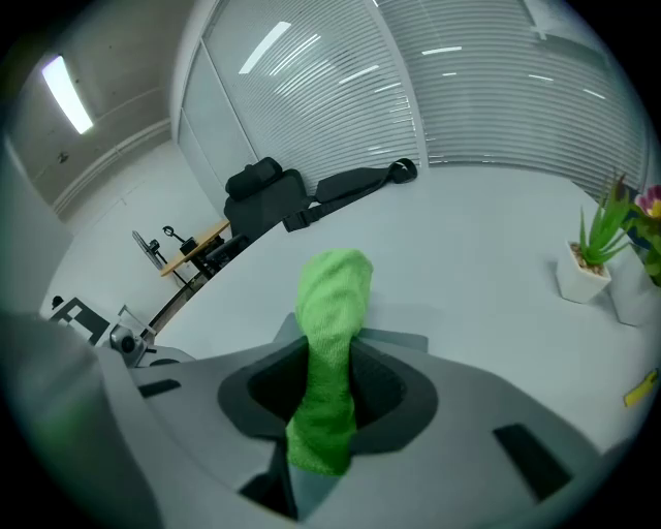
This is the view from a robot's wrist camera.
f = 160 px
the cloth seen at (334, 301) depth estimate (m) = 0.104
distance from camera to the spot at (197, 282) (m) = 2.323
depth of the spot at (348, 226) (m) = 0.329
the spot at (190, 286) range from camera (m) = 2.277
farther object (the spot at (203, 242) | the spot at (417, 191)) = spot at (203, 242)
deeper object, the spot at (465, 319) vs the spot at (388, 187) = spot at (388, 187)
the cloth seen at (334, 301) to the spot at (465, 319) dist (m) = 0.124
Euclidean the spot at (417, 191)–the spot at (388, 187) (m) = 0.117
